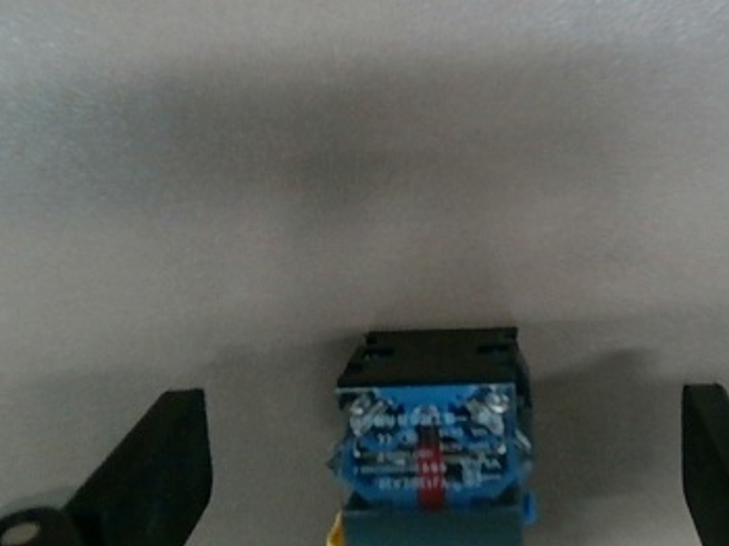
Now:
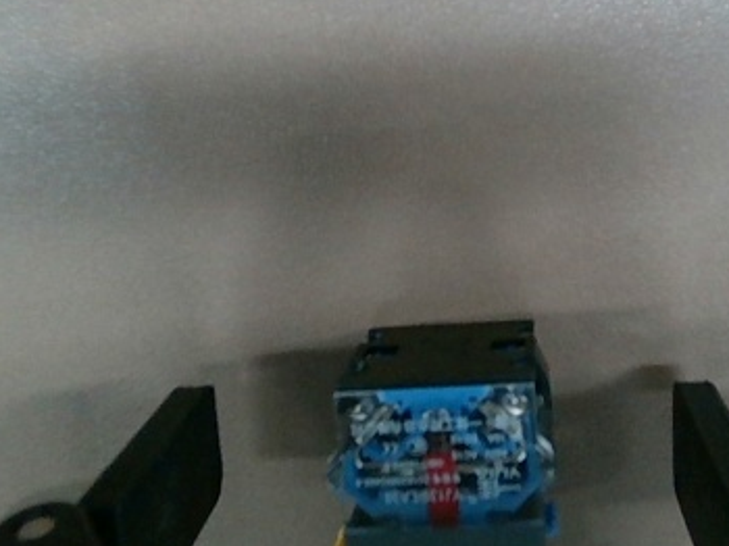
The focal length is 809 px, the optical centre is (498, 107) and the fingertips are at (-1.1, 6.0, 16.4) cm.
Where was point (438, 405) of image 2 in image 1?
[428, 401]
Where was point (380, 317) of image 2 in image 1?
[378, 322]
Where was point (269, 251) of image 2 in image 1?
[279, 259]
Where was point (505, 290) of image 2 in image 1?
[492, 299]
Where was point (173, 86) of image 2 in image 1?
[194, 108]
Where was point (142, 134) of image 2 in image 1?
[165, 151]
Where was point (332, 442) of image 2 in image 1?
[333, 432]
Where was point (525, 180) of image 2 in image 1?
[514, 198]
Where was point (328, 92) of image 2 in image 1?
[334, 117]
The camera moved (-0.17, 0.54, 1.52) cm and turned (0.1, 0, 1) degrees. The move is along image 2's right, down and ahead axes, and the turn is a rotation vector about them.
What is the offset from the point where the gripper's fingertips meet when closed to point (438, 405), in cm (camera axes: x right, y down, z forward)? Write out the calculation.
Match in image 1: (428, 401)
Lens distortion: small
With the camera's turn undone = (428, 401) rotated by (-0.1, 0, -1) degrees = (433, 404)
Parallax in x = 433 - 438 = -5 px, too small to triangulate
Depth by eye ≈ 12.2 cm
Right of the camera = (x - centre x) × depth / focal length = (438 - 498) × 12.2 / 809 = -0.9 cm
Down from the camera = (y - centre y) × depth / focal length = (405 - 107) × 12.2 / 809 = 4.5 cm
From the fingertips = (right, down, depth) - fingertips = (-0.9, 4.5, 12.2) - (-1.1, 6.0, 16.4) = (0.2, -1.5, -4.2) cm
Would the fingertips close on that exact spot? no
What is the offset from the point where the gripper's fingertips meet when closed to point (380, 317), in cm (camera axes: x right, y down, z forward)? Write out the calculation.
Match in image 1: (378, 322)
Lens distortion: small
With the camera's turn undone = (378, 322) rotated by (-0.1, 0, -1) degrees = (382, 326)
Parallax in y = 326 - 317 = 9 px, too small to triangulate
Depth by eye ≈ 14.9 cm
Right of the camera = (x - centre x) × depth / focal length = (380 - 498) × 14.9 / 809 = -2.2 cm
Down from the camera = (y - centre y) × depth / focal length = (317 - 107) × 14.9 / 809 = 3.9 cm
From the fingertips = (right, down, depth) - fingertips = (-2.2, 3.9, 14.9) - (-1.1, 6.0, 16.4) = (-1.1, -2.1, -1.5) cm
Would the fingertips close on that exact spot? no
